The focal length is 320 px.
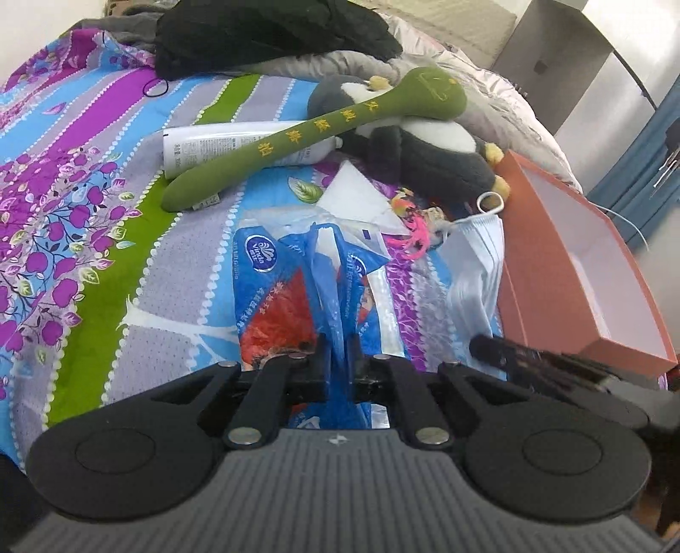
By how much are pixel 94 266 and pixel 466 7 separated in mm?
2131

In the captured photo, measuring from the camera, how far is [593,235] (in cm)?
50.5

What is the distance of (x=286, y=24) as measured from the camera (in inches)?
17.73

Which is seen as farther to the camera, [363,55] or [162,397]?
[363,55]

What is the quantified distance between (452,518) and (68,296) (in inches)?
10.43

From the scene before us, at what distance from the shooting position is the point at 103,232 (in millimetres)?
234

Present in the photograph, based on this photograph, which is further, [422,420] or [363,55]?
[363,55]

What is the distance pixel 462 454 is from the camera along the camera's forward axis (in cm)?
5.3

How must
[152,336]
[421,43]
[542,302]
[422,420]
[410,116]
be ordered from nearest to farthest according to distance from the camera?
[422,420] < [152,336] < [542,302] < [410,116] < [421,43]

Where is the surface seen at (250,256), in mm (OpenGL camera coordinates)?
(-43, 5, -151)

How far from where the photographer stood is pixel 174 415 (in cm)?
6.1

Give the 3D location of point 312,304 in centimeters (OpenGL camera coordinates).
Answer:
(-1.2, -1.6, -13.8)

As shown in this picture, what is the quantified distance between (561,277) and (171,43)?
2.306 ft

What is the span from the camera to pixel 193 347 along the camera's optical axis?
21.6cm

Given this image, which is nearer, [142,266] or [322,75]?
[142,266]

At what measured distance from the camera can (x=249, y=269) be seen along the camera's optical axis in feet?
0.493

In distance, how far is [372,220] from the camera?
0.373 metres

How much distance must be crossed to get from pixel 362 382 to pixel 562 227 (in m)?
0.609

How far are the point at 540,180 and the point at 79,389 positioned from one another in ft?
2.138

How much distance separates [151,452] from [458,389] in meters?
0.078

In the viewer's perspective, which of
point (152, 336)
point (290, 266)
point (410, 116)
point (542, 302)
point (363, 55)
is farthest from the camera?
point (363, 55)

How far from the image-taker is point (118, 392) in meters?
0.173

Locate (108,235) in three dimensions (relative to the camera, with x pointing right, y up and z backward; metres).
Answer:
(-0.207, 0.028, -0.229)
